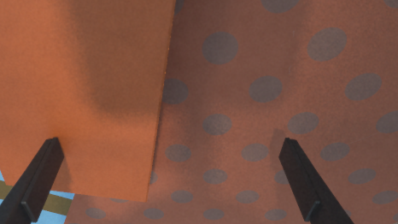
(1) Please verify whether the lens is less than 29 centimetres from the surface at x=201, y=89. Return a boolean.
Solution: True
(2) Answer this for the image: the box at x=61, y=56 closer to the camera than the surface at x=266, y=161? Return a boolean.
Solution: True
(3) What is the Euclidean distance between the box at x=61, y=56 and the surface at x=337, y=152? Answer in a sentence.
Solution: The estimated distance from the surface at x=337, y=152 to the box at x=61, y=56 is 13.8 centimetres.
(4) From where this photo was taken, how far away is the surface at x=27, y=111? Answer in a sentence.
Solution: Seen from the camera, the surface at x=27, y=111 lies at a depth of 10.1 centimetres.
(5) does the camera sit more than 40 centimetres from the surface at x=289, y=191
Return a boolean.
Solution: False
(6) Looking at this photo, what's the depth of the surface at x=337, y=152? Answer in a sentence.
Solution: Seen from the camera, the surface at x=337, y=152 lies at a depth of 15.0 centimetres.
